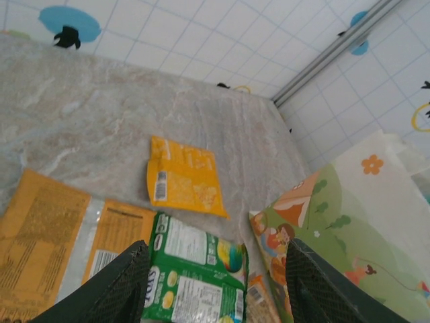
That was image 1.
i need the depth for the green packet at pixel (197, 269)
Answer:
About 33.5 centimeters
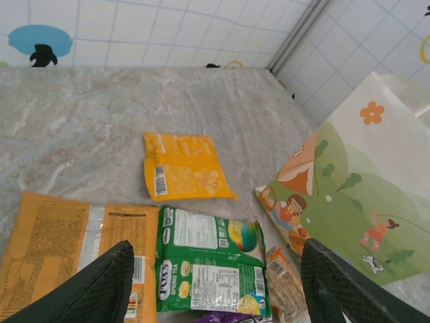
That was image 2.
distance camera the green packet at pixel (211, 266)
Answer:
About 32.6 centimeters
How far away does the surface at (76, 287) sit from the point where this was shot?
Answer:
About 6.2 centimeters
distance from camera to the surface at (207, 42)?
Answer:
About 62.4 centimeters
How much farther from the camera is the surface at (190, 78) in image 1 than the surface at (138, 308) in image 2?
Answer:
38.5 centimeters
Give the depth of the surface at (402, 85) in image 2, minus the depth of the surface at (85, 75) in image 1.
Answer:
-13.9 centimeters
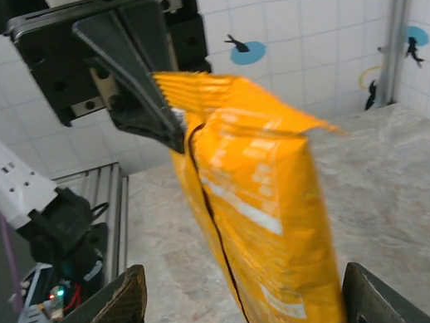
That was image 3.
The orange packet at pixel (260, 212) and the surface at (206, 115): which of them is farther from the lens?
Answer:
The surface at (206, 115)
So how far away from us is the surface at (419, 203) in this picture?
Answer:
About 52.1 centimeters
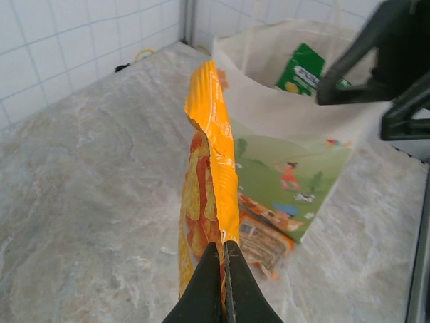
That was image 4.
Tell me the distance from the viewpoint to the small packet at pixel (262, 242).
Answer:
About 41.1 centimeters
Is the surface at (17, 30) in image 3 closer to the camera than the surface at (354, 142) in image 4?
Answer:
Yes
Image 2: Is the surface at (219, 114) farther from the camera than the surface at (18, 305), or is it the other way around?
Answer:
The surface at (219, 114)
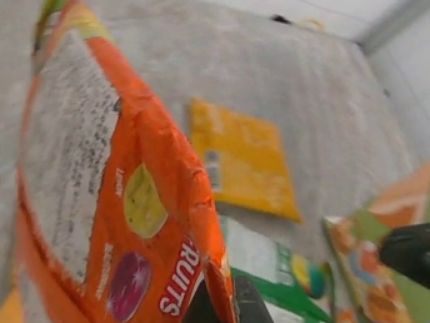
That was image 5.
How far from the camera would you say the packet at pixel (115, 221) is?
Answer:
About 11.4 centimeters
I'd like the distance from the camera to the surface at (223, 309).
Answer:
About 7.8 centimeters
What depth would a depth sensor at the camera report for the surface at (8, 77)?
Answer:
About 42.5 centimeters
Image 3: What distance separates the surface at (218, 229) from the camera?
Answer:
About 12.0 centimeters
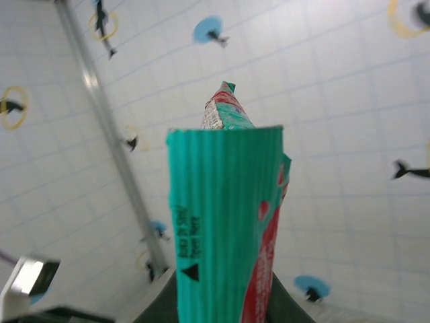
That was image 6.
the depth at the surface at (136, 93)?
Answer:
About 77.5 centimeters
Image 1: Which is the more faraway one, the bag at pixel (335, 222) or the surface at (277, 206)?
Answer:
The surface at (277, 206)
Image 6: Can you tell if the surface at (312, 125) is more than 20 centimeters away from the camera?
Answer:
Yes
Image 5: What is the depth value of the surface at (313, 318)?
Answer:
About 45.6 centimeters
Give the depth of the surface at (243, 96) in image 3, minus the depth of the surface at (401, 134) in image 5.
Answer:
-75.8 centimeters
